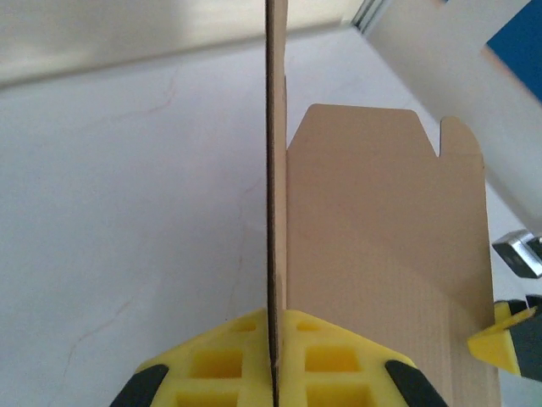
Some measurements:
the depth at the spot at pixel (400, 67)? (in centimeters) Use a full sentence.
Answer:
The spot at pixel (400, 67) has a depth from the camera of 73.9 centimeters.
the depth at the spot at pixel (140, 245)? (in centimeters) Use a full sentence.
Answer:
The spot at pixel (140, 245) has a depth from the camera of 37.3 centimeters.
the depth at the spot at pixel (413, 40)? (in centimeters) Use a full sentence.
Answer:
The spot at pixel (413, 40) has a depth from the camera of 70.7 centimeters.
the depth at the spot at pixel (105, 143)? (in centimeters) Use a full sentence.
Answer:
The spot at pixel (105, 143) has a depth from the camera of 41.2 centimeters.
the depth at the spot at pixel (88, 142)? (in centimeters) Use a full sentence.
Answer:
The spot at pixel (88, 142) has a depth from the camera of 40.5 centimeters.
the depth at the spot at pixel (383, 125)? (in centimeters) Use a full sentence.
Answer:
The spot at pixel (383, 125) has a depth from the camera of 31.2 centimeters.
